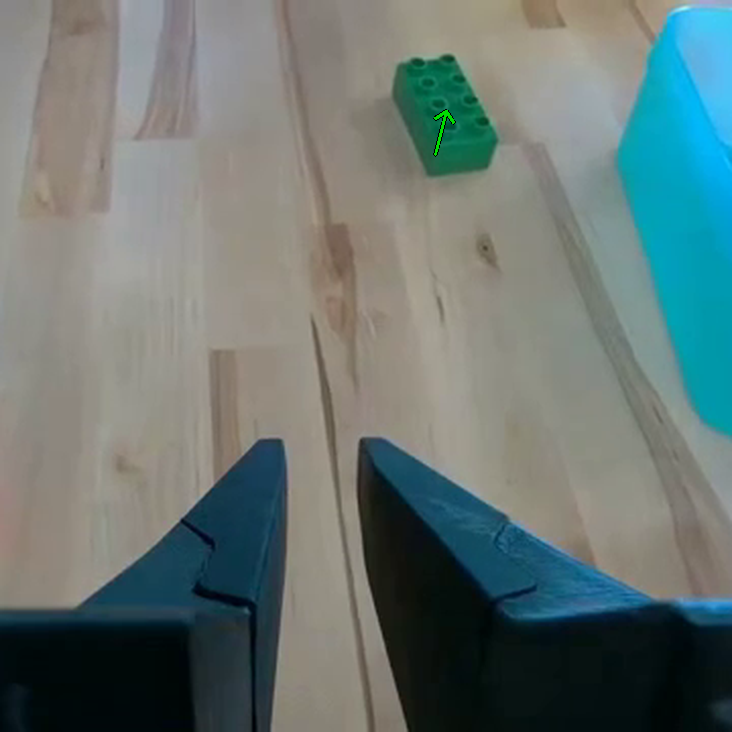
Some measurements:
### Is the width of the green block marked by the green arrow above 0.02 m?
yep

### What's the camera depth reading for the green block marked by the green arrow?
0.318 m

